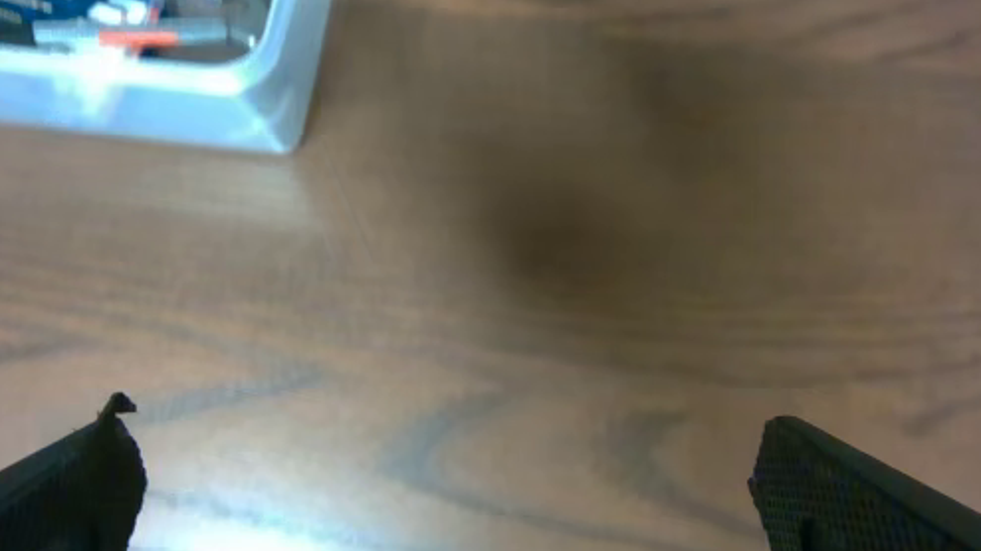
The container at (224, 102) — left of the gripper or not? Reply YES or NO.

YES

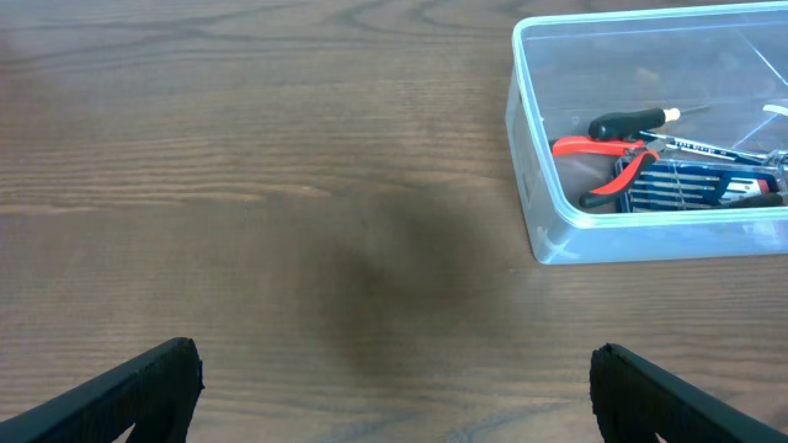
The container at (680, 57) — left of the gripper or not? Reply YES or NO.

NO

